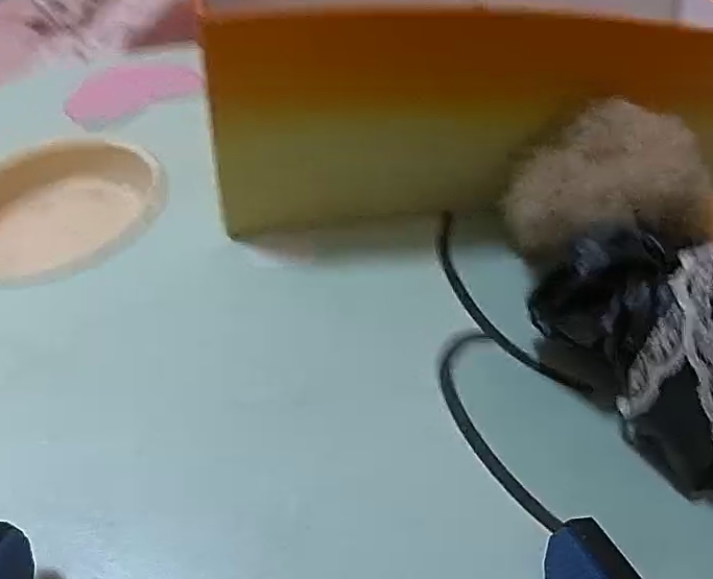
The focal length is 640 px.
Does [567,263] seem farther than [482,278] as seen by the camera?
No

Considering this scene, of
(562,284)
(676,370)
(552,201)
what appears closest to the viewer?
(676,370)

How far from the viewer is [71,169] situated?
0.22m

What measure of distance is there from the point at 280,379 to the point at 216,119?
0.215 ft

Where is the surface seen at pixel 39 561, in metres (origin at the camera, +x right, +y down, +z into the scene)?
(-0.062, 0.053, 0.107)

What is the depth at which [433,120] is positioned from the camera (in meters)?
0.17

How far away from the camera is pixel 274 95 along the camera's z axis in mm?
151

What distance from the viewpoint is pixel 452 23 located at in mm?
146

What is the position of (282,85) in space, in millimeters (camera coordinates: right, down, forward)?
(-17, -50, 150)

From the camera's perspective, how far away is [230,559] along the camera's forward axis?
0.11 m

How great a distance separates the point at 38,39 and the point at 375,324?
0.95 metres

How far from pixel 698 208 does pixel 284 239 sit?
113mm

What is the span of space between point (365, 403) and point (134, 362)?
56 mm

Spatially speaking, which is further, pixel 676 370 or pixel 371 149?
pixel 371 149

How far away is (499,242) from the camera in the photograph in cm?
18.3

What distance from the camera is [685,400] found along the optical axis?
0.379 feet

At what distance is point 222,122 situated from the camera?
0.504 feet

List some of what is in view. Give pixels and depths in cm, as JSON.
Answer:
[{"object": "tan fluffy pom-pom", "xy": [603, 167], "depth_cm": 15.3}, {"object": "rectangular orange cardboard box", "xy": [497, 125], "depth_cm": 17.1}, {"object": "smooth mint-green table", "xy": [123, 428], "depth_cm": 13.2}]
